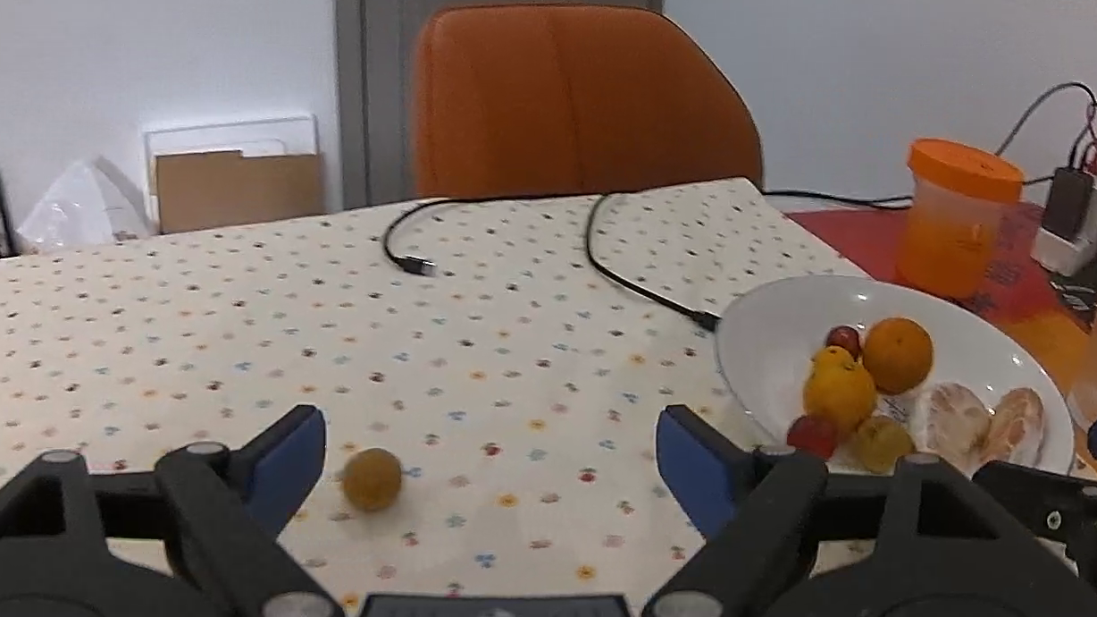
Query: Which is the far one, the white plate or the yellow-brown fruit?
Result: the white plate
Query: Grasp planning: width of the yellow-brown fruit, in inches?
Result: ~1.0 inches
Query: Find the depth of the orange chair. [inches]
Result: ~29.6 inches
